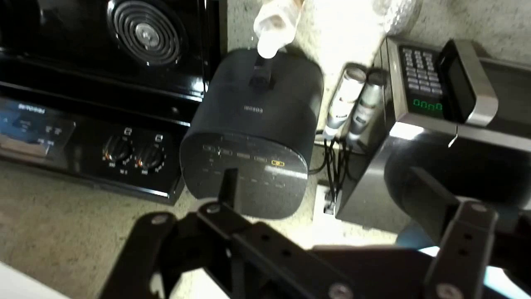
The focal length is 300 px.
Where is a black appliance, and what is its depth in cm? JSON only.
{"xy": [249, 125], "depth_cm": 54.9}
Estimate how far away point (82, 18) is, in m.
0.677
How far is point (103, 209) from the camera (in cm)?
72.1
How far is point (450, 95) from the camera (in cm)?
51.0
